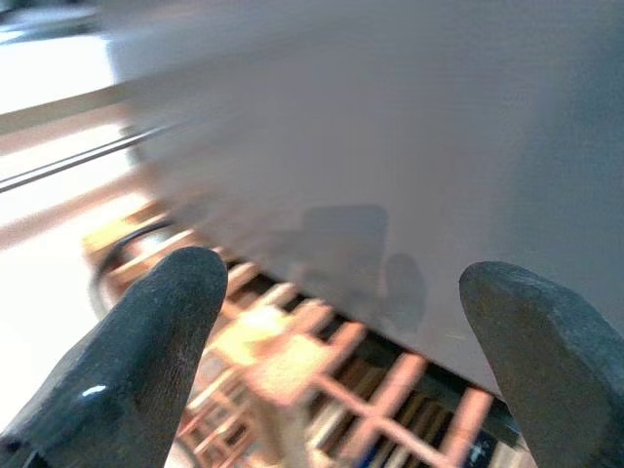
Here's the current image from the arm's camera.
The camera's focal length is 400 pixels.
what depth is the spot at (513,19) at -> 14.1 cm
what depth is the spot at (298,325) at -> 31.0 cm
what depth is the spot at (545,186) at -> 16.4 cm
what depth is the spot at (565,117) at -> 14.6 cm
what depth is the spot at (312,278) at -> 30.6 cm
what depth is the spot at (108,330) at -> 6.3 cm
